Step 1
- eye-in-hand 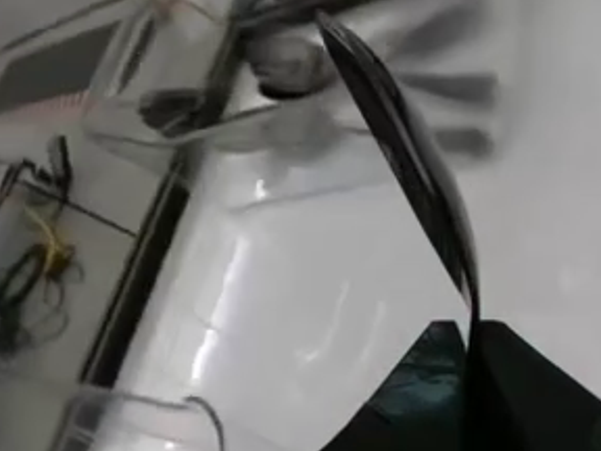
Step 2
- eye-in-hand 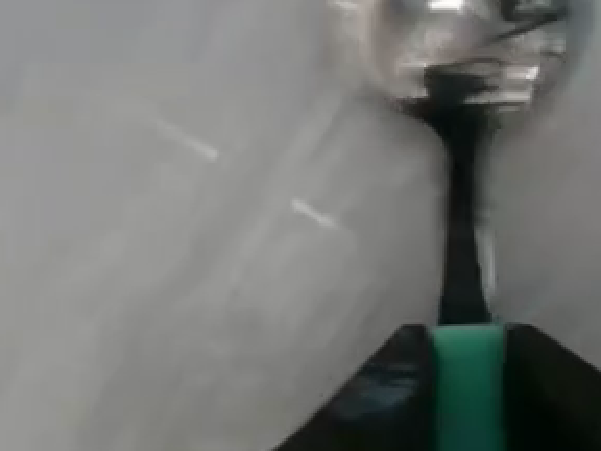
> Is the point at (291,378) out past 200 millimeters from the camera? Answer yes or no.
no
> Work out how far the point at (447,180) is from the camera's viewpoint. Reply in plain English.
Estimated at 93 millimeters.
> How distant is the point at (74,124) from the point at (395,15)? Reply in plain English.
It's about 51 millimeters.
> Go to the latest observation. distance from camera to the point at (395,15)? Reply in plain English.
Its depth is about 96 millimeters.
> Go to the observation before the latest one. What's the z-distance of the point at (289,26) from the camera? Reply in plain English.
Somewhere near 542 millimeters.
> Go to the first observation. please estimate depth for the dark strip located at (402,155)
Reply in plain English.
I'd say 111 millimeters.
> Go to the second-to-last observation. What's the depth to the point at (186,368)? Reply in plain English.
Looks like 426 millimeters.
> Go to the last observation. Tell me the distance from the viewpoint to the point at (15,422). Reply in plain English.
The point at (15,422) sits about 110 millimeters away.
